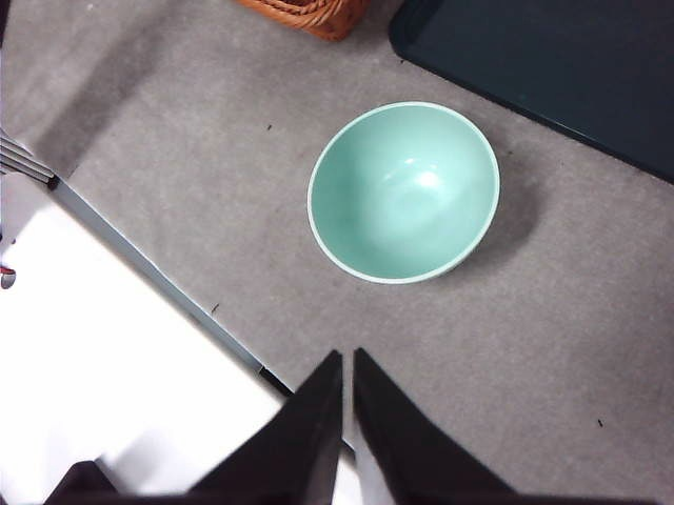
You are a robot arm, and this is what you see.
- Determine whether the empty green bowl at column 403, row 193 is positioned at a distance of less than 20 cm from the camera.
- No
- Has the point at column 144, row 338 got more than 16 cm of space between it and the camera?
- Yes
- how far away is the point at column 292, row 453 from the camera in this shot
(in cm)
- 7.5 cm
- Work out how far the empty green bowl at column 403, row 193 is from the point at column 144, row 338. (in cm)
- 23.9 cm
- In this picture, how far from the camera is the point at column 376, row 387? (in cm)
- 9.8 cm
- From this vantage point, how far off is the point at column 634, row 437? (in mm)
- 266 mm
